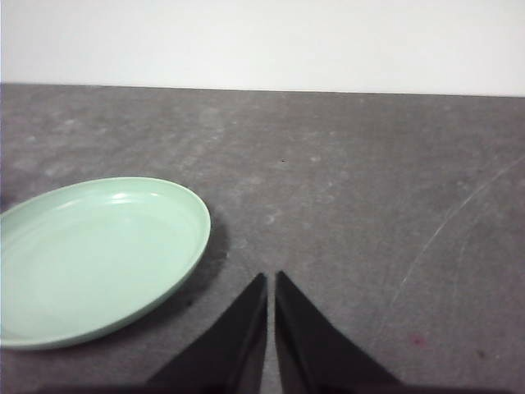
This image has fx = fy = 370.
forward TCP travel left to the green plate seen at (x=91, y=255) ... 17.4 cm.
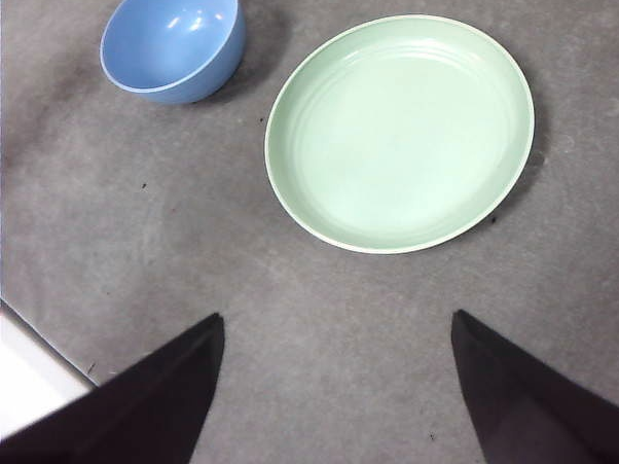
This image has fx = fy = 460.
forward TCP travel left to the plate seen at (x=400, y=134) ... 25.9 cm.
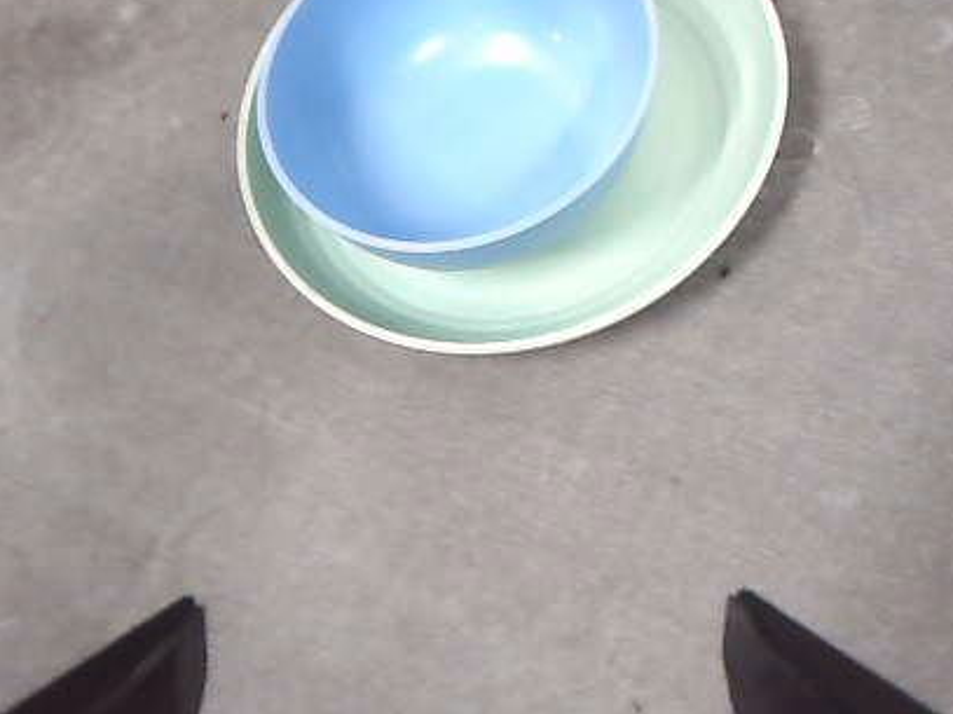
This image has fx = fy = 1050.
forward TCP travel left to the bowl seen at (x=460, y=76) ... 32.7 cm.
